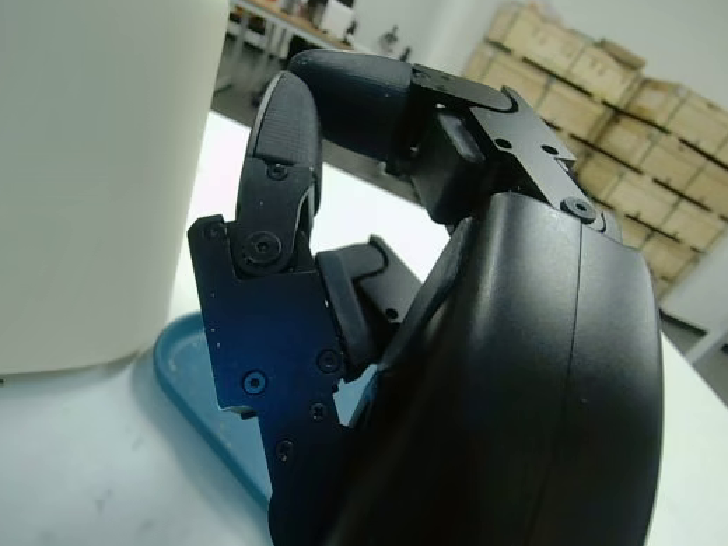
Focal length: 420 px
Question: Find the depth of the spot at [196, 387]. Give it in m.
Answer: 0.20 m

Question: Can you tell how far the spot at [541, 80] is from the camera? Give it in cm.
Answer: 231 cm

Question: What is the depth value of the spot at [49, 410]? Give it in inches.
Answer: 6 in

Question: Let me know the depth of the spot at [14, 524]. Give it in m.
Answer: 0.13 m

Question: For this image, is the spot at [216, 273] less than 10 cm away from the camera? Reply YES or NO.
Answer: YES

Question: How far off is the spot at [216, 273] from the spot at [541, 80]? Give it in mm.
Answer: 2653 mm

